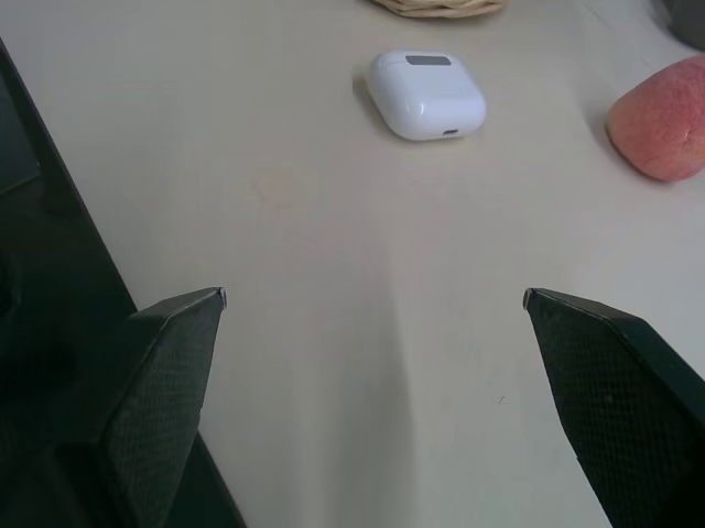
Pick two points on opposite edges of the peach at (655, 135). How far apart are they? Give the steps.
True span ~ 5.8 cm
Edges: (655, 74), (655, 178)
Apparent span = 178 - 74 = 104 px
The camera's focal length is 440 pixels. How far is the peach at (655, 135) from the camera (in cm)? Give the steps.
Distance from the camera = focal length * true span / apparent span = 440 * 5.8 / 104 = 24.5 cm
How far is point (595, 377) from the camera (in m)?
0.075
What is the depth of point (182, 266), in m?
0.144
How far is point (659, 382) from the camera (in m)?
0.061
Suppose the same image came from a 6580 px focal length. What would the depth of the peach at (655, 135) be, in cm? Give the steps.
Distance from the camera = focal length * true span / apparent span = 6580 * 5.8 / 104 = 367.0 cm
